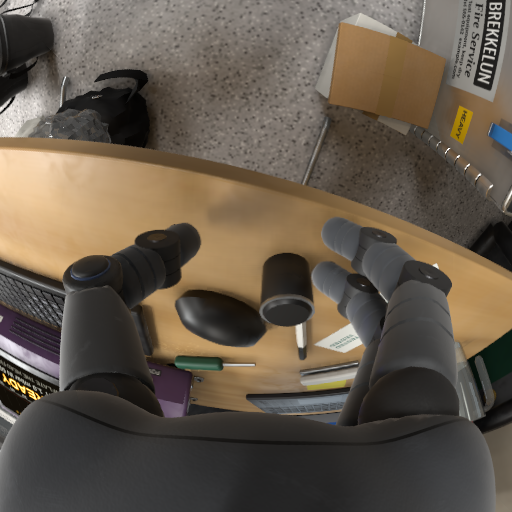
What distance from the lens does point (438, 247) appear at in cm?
17.9

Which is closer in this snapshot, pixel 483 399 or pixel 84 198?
pixel 84 198

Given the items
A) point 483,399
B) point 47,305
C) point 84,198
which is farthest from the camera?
point 483,399

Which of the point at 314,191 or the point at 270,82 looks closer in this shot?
the point at 314,191

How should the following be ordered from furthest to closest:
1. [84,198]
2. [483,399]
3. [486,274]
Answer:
1. [483,399]
2. [486,274]
3. [84,198]

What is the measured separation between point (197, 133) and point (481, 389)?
175.6cm

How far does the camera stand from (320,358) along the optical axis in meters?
0.345

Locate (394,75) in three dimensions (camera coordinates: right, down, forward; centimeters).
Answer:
(34.2, -44.6, 44.0)

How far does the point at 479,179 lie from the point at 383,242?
52.7 cm

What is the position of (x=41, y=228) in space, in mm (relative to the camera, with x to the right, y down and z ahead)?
(-217, -28, 188)

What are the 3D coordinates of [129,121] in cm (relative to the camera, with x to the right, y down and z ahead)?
(-40.0, -42.5, 64.5)

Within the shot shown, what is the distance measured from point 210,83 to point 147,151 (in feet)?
2.370

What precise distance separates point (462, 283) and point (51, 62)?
4.398ft

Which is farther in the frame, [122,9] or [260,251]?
[122,9]

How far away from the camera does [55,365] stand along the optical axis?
306mm

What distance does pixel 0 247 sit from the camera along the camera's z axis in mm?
214

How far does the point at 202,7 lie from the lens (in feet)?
1.589

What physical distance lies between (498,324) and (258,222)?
0.472 metres

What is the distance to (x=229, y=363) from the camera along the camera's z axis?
35.0cm

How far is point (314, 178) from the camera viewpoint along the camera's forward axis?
91.8 centimetres

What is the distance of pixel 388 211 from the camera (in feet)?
3.255

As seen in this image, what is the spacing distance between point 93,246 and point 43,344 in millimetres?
304

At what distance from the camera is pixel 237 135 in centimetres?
81.4
